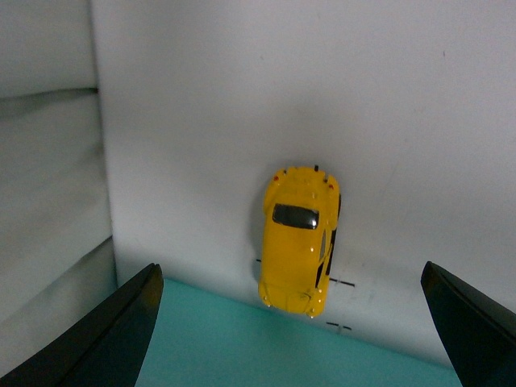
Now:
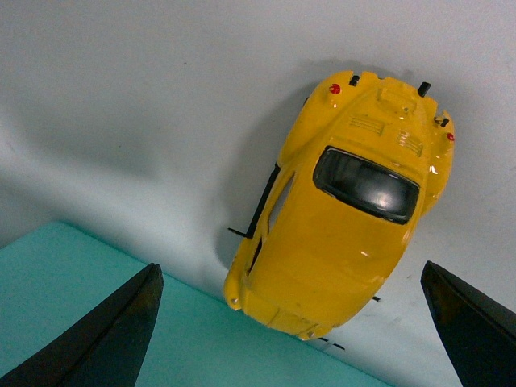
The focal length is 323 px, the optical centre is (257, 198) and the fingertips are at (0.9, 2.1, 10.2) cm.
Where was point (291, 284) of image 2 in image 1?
[278, 270]
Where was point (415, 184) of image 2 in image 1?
[316, 211]
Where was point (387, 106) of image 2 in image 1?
[298, 181]
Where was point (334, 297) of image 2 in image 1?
[299, 273]
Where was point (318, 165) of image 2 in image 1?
[273, 212]
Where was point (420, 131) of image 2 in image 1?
[314, 187]
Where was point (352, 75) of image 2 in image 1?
[283, 170]
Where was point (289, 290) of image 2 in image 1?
[278, 275]
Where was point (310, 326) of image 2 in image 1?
[307, 302]
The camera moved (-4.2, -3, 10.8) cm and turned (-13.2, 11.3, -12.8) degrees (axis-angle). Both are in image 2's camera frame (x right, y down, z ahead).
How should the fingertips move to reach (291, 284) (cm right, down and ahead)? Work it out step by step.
Same point in image 1: (278, 270)
Lens distortion: small
Corrected for the turn = (278, 270) rotated by (13.2, -11.3, 12.8) degrees = (206, 191)
Disparity in y = 191 - 284 = -93 px
Pixels from centre = 191 - 198 = -7 px
Depth = (focal length * move down - pixels from centre * move ahead) / disparity = (323 * (-3) - (-7) * 10.8) / (-93) = (-969 - (-75.6)) / (-93) = -893.4 / (-93) = 9.6 cm
Right of the camera = (x - centre x) * depth / focal length = (291 - 257) * 9.6 / 323 = 1.0 cm
Down from the camera = (y - centre y) * depth / focal length = (284 - 198) * 9.6 / 323 = 2.6 cm
From the fingertips = (right, down, depth) - fingertips = (1.0, 2.6, 9.6) - (0.9, 2.1, 10.2) = (0.1, 0.5, -0.6) cm
Would closing now pinch that exact spot? yes
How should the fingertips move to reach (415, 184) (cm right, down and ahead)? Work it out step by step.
Same point in image 1: (316, 211)
Lens distortion: small
Corrected for the turn = (316, 211) rotated by (13.2, -11.3, 12.8) degrees = (256, 142)
Disparity in x = 256 - 415 = -159 px
Pixels from centre = 256 - 257 = -1 px
Depth = (focal length * move right - pixels from centre * move ahead) / disparity = (323 * (-4.2) - (-1) * 10.8) / (-159) = (-1356.6 - (-10.8)) / (-159) = -1345.8 / (-159) = 8.5 cm
Right of the camera = (x - centre x) * depth / focal length = (415 - 257) * 8.5 / 323 = 4.2 cm
Down from the camera = (y - centre y) * depth / focal length = (184 - 198) * 8.5 / 323 = -0.4 cm
From the fingertips = (right, down, depth) - fingertips = (4.2, -0.4, 8.5) - (0.9, 2.1, 10.2) = (3.3, -2.5, -1.7) cm
Would closing now pinch that exact spot? no
